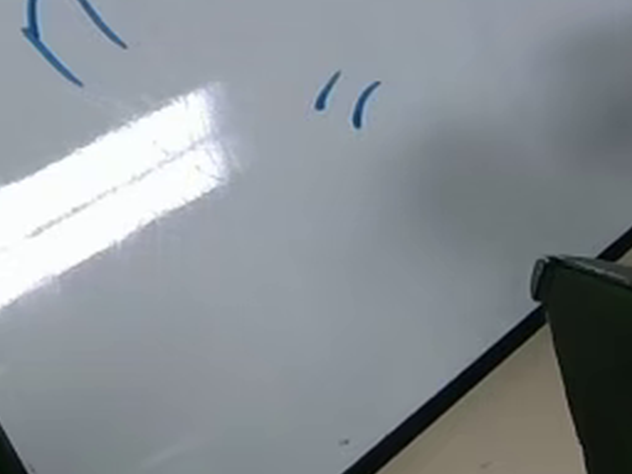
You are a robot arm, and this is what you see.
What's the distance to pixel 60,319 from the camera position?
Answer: ~191 millimetres
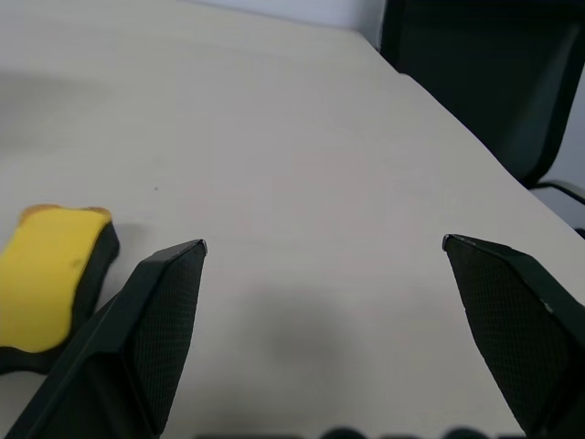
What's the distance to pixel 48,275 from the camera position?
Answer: ~135 millimetres
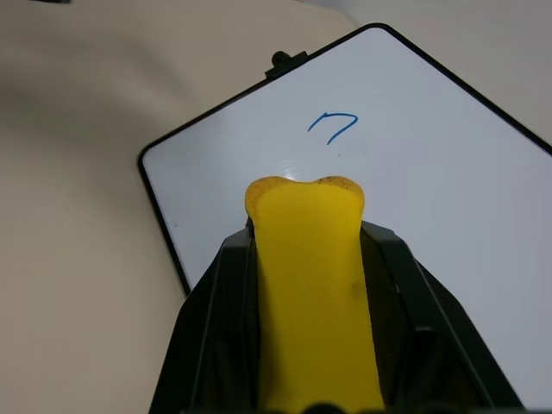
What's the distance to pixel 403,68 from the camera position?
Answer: ~211 millimetres
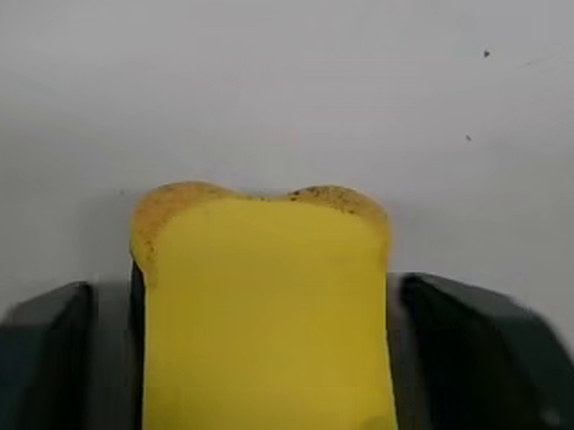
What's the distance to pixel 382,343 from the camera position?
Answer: ~94 millimetres
